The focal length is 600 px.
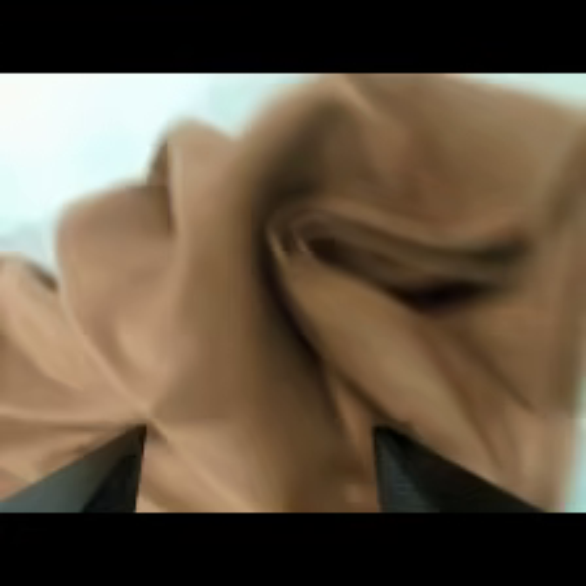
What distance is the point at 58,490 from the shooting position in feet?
0.462

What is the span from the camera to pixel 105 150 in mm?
234

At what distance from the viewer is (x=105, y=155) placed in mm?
235

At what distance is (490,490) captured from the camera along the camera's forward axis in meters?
0.143

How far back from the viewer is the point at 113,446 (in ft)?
0.568

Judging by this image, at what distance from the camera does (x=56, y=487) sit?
14.2 cm

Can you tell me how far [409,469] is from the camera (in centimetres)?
16.4

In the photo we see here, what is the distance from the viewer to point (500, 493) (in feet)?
0.466

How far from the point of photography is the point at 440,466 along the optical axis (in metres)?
0.158
